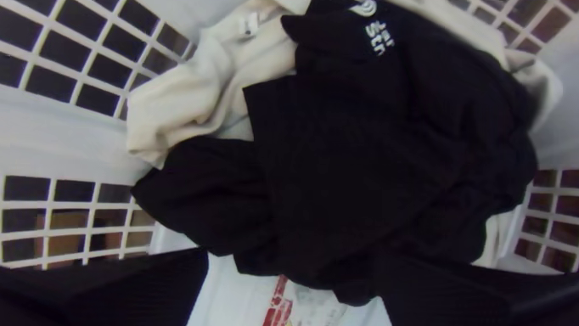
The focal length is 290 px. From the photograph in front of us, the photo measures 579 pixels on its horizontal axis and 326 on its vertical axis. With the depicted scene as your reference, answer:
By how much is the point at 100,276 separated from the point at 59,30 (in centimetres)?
14.3

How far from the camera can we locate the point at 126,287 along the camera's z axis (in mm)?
55

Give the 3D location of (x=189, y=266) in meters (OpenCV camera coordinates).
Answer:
(-0.032, 0.033, 0.087)

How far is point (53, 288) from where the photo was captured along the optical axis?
0.040 m

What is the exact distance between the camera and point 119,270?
0.193 feet

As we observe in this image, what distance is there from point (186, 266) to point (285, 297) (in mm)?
120

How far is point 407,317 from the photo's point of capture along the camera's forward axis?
7.7cm

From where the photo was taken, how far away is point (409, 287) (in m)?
0.078

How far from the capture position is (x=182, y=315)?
8.0cm

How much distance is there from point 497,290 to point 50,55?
0.695ft

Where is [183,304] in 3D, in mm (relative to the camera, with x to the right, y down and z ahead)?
(-34, 45, 82)

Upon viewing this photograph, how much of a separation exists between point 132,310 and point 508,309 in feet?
0.270

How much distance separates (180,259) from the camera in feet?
0.268

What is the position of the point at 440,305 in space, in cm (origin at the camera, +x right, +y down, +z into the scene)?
(3.9, 3.6, 6.2)

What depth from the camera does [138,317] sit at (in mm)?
59

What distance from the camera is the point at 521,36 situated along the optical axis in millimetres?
125
